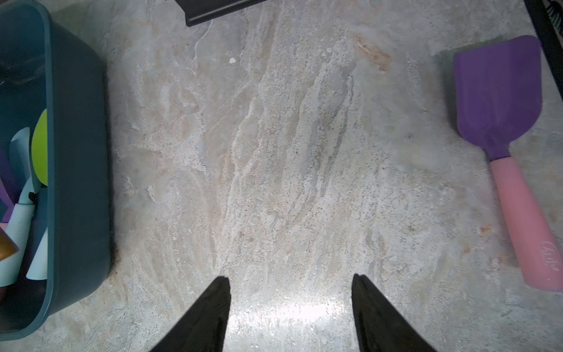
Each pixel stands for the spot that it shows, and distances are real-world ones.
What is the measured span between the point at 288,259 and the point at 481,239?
0.188m

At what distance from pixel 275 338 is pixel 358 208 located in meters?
0.161

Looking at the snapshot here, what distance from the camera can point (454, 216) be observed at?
19.4cm

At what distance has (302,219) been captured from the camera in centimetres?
22.0

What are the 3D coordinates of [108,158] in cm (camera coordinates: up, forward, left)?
(2.1, 27.2, 24.5)

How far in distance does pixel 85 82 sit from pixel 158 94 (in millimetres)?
84

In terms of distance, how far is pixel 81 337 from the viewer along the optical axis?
0.259m

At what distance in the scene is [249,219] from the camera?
231 millimetres

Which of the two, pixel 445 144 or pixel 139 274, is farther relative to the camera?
pixel 139 274

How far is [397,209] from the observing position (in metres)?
0.204

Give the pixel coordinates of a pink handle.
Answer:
[527,226]

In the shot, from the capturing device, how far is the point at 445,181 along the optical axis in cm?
19.7

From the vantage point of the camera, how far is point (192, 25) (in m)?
0.264

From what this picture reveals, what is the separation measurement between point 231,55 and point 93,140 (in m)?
0.200

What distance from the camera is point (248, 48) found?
24.8cm

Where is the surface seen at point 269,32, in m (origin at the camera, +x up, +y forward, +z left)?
(0.164, 0.245, 0.020)

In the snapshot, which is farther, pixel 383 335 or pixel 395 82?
pixel 395 82

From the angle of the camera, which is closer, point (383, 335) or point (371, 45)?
point (383, 335)
